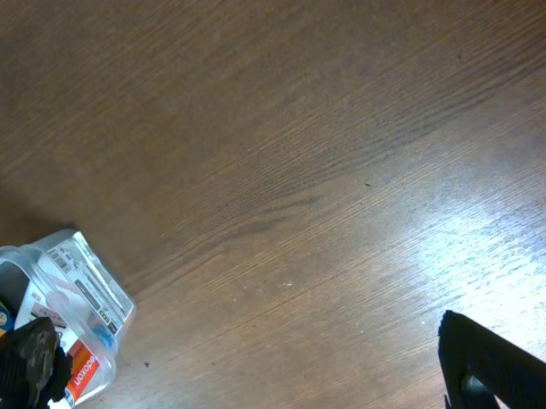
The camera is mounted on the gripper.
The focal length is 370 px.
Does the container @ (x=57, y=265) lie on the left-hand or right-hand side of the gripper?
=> Left, I think.
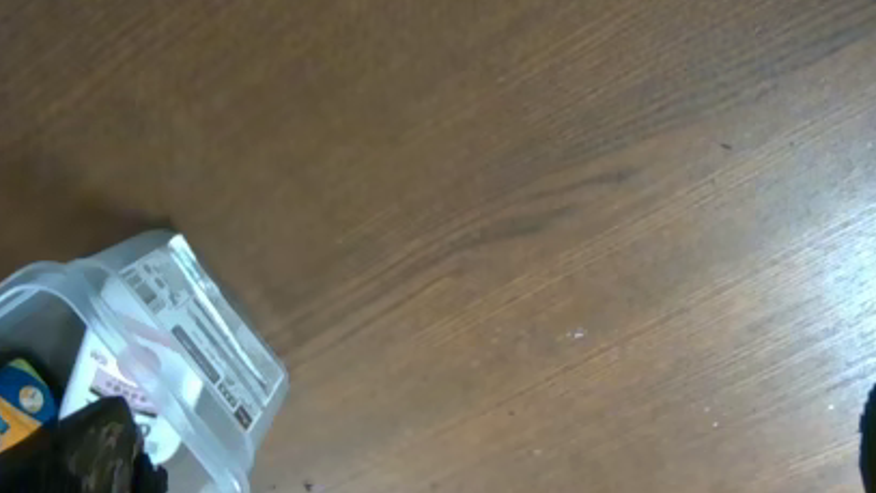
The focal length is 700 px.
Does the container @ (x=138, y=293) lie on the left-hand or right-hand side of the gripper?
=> Left, I think.
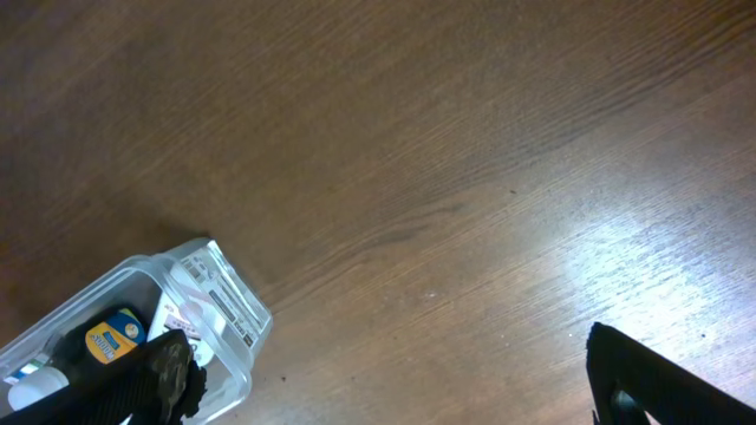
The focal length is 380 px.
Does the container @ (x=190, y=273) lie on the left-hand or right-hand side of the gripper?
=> Left, I think.
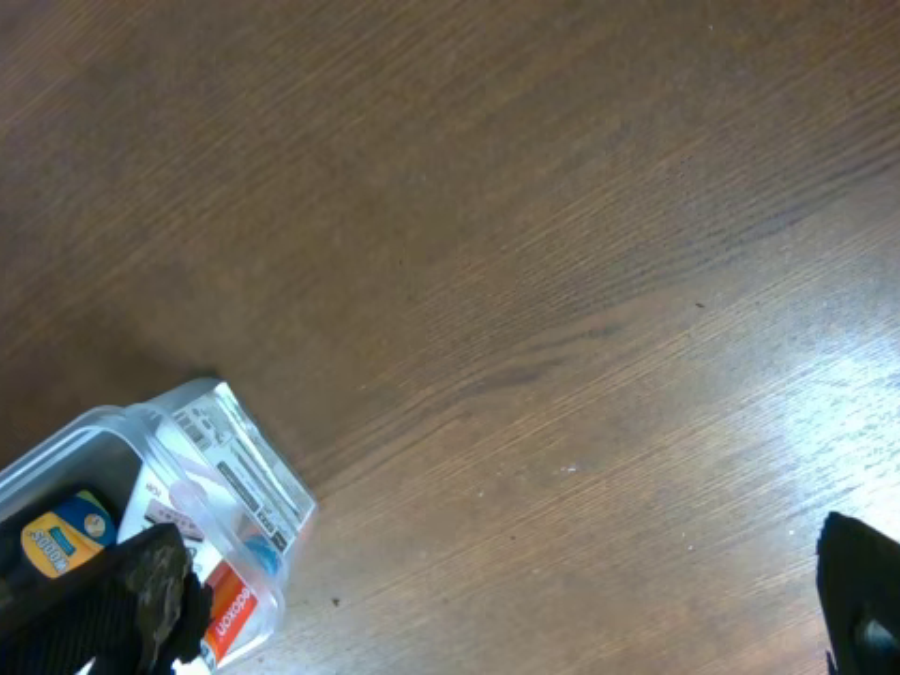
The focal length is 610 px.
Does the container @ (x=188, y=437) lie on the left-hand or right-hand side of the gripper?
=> Left, I think.
